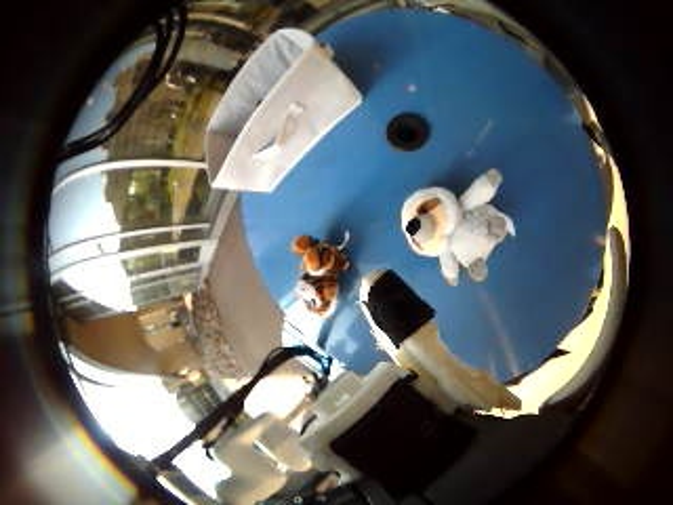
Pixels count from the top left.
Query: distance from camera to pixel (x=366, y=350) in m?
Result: 0.324
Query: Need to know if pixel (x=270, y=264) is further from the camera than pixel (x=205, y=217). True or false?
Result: False
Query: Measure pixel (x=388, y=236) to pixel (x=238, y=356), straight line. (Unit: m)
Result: 4.505
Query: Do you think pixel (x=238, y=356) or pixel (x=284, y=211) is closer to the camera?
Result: pixel (x=284, y=211)
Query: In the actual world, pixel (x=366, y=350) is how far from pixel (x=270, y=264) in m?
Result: 0.351
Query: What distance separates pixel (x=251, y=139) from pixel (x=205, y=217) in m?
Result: 2.515
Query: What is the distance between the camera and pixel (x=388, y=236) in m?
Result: 0.263
